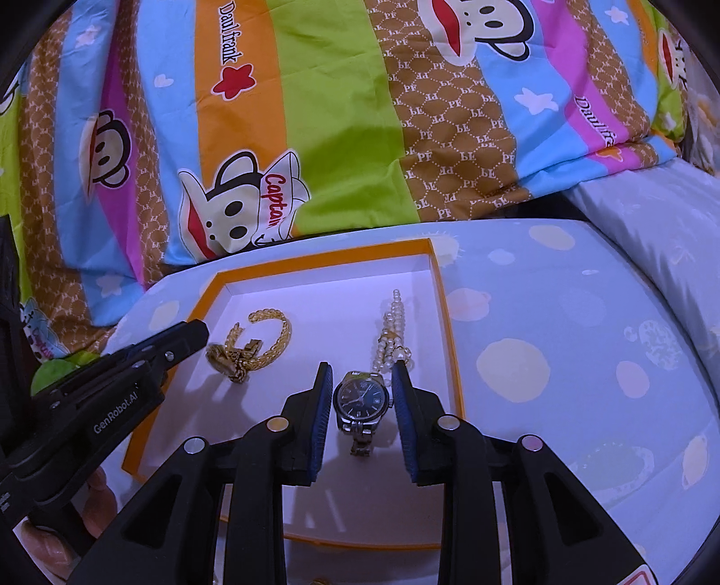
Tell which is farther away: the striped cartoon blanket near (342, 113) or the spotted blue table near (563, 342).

the striped cartoon blanket

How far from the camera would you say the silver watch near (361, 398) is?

11.1 centimetres

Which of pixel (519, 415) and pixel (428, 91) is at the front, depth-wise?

pixel (519, 415)

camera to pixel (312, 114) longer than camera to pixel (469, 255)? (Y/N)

Y

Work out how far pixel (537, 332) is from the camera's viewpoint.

16.2 centimetres

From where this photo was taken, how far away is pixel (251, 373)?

19.1 centimetres

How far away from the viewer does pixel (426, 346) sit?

17.7 centimetres

